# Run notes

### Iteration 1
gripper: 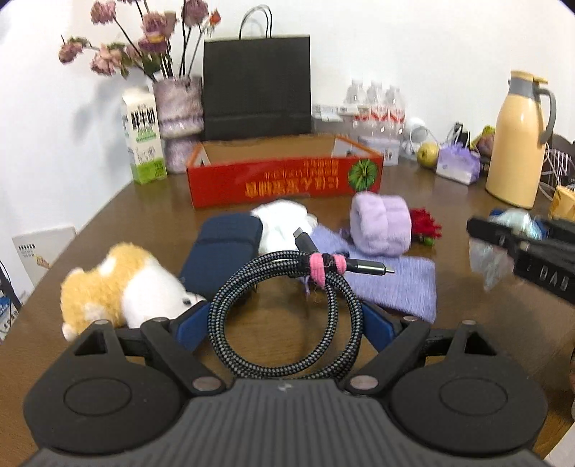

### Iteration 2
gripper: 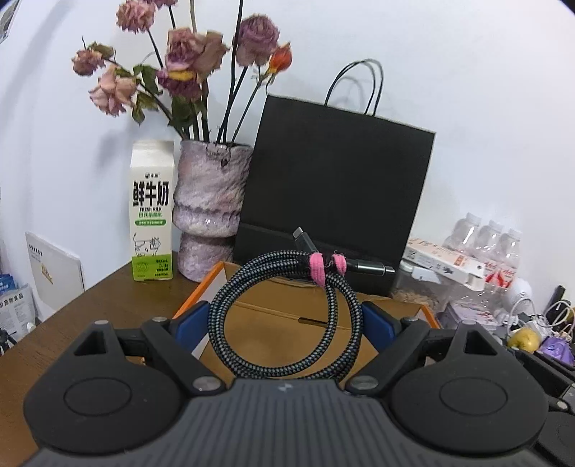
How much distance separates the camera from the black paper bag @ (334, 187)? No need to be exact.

I'd say 373mm.

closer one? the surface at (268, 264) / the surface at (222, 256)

It's the surface at (268, 264).

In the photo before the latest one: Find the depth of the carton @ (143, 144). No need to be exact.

It's 532mm away.

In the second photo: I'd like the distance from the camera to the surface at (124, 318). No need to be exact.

It's roughly 324mm from the lens.

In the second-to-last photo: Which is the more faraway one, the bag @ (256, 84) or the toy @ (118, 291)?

The bag lies farther out.

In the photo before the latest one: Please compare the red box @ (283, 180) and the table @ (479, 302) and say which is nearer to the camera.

Looks like the table.

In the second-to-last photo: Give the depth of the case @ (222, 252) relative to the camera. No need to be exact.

The camera is 257mm from the case @ (222, 252).

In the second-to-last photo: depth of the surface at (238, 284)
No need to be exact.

The depth is 151mm.

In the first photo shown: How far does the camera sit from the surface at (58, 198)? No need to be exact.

The surface at (58, 198) sits about 690mm away.

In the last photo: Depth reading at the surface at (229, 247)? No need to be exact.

454mm from the camera.

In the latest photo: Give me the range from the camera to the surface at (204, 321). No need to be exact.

132mm or so.

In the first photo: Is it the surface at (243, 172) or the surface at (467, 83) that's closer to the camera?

Should be the surface at (243, 172).

